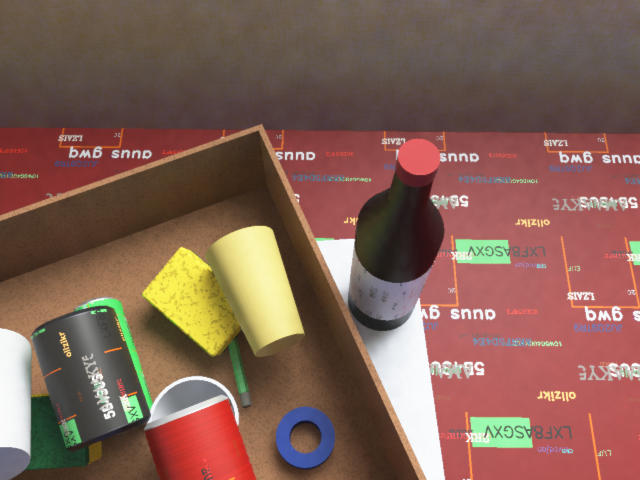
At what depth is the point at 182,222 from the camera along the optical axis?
0.767m

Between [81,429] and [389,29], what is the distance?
0.604 meters

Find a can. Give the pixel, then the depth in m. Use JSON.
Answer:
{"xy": [90, 376], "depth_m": 0.543}

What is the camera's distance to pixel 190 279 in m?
0.676

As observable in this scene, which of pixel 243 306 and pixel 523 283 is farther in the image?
pixel 523 283

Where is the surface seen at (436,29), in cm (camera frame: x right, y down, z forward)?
(15.2, -27.4, 84.6)

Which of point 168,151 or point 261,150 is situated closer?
point 261,150

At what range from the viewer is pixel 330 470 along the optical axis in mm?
653

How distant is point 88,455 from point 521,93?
756mm

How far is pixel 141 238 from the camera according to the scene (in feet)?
2.489

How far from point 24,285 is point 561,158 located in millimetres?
656

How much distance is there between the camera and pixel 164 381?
2.263ft

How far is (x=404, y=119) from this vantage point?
103.0 cm

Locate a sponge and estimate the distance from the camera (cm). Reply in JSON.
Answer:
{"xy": [194, 302], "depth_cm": 67.3}

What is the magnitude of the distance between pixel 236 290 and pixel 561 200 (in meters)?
0.417

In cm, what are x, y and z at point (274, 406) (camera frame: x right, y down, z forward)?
(-4.8, 17.4, 67.9)

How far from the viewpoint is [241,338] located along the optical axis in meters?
0.709

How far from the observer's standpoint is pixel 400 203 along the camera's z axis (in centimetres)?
49.5

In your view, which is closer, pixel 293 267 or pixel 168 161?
pixel 168 161
